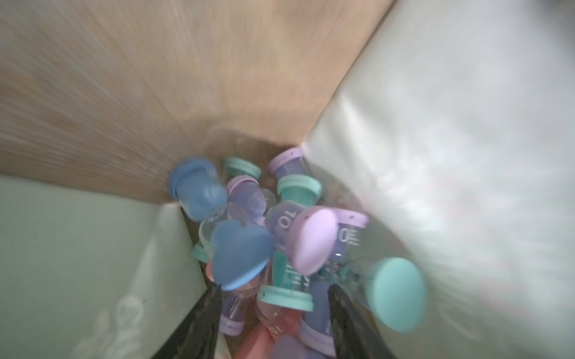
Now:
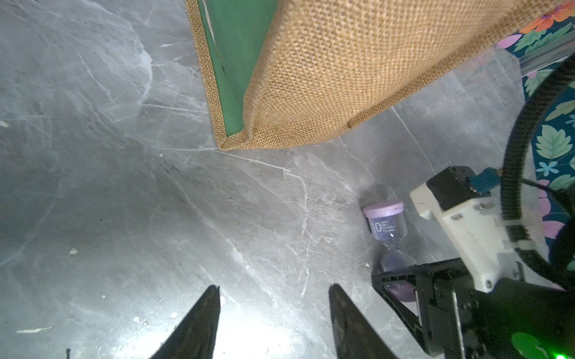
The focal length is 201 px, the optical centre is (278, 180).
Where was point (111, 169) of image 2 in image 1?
out of view
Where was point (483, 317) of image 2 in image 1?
moved
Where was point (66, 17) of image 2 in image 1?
out of view
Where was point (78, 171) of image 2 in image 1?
out of view
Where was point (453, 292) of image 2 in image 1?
moved
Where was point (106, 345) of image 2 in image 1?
out of view
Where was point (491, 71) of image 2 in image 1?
out of view
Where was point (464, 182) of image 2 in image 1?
moved
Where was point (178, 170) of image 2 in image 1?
out of view
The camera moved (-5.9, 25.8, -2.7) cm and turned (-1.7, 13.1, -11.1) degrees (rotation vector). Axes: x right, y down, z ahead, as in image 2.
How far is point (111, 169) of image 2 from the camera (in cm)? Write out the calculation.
Match in image 1: out of view, so can't triangulate
Depth ≈ 17.2 cm
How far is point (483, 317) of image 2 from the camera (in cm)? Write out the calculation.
Match in image 1: it moved, so can't triangulate
Depth ≈ 14.6 cm
